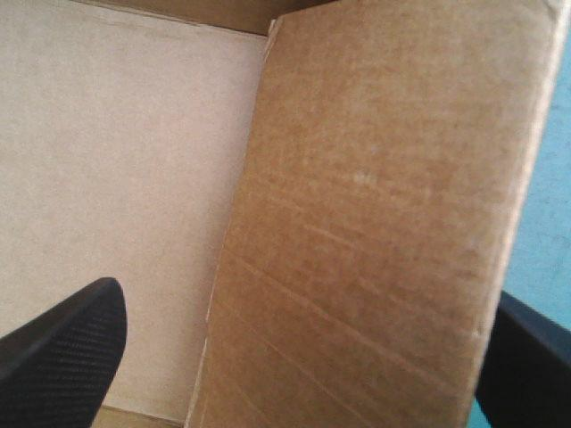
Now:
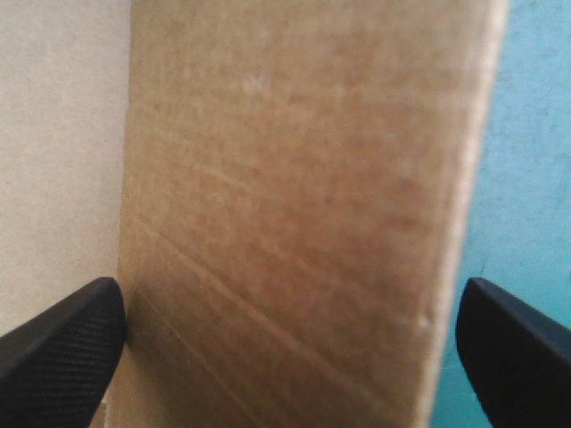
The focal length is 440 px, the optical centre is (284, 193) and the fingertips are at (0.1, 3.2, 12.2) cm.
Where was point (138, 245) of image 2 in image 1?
[240, 280]
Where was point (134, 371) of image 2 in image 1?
[226, 379]
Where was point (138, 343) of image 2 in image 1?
[235, 356]
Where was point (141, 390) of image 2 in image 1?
[231, 395]
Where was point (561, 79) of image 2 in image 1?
[559, 176]
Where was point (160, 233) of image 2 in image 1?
[264, 271]
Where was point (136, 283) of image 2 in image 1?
[235, 308]
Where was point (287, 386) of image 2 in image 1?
[374, 379]
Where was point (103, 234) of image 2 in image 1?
[203, 270]
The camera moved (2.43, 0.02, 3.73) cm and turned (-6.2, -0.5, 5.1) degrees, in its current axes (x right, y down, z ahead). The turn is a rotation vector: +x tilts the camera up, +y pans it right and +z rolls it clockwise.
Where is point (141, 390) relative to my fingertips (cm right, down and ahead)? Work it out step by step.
Match in image 1: (231, 395)
Lens distortion: small
With the camera's turn undone = (231, 395) rotated by (6.2, 0.5, -5.1) degrees = (252, 343)
Parallax in x = 252 - 141 = 111 px
Pixels from centre = 252 - 284 = -32 px
Depth = (focal length · move right - pixels from centre · move ahead) / parallax = (440 · 2.43 - (-32) · 3.73) / 111 = (1069.2 - (-119.36)) / 111 = 1188.56 / 111 = 10.7 cm
Right of the camera = (x - centre x) · depth / focal length = (141 - 284) · 10.7 / 440 = -3.5 cm
Down from the camera = (y - centre y) · depth / focal length = (390 - 193) · 10.7 / 440 = 4.8 cm
From the fingertips = (right, down, depth) - fingertips = (-3.5, 4.8, 10.7) - (0.1, 3.2, 12.2) = (-3.6, 1.6, -1.5) cm
Between the fingers? maybe
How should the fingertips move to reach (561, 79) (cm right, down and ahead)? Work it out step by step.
Match in image 1: (559, 176)
Lens distortion: small
With the camera's turn undone = (559, 176) rotated by (6.2, 0.5, -5.1) degrees = (563, 103)
Parallax in y = 103 - 79 = 24 px
Pixels from centre = 103 - 193 = -90 px
Depth = (focal length · move down - pixels from centre · move ahead) / parallax = (440 · 0.02 - (-90) · 3.73) / 24 = (8.8 - (-335.7)) / 24 = 344.5 / 24 = 14.4 cm
Right of the camera = (x - centre x) · depth / focal length = (561 - 284) · 14.4 / 440 = 9.1 cm
Down from the camera = (y - centre y) · depth / focal length = (79 - 193) · 14.4 / 440 = -3.7 cm
From the fingertips = (right, down, depth) - fingertips = (9.1, -3.7, 14.4) - (0.1, 3.2, 12.2) = (9.0, -6.9, 2.2) cm
Between the fingers? no
